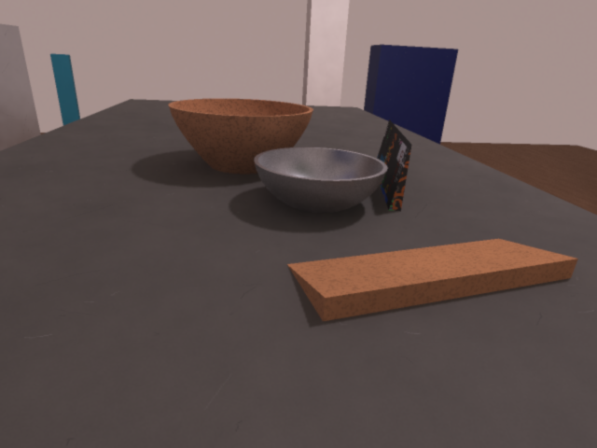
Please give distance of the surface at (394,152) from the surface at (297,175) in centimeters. 8 centimetres
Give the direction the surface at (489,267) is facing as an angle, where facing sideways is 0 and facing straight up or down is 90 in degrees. 78 deg
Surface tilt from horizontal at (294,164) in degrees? 61 deg
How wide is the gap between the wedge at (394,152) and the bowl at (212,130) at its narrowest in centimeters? 8 centimetres
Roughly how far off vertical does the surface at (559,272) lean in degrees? 0 deg
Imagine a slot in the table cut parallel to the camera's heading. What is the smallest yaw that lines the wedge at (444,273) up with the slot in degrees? 70 deg
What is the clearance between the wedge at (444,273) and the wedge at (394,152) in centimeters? 6 centimetres
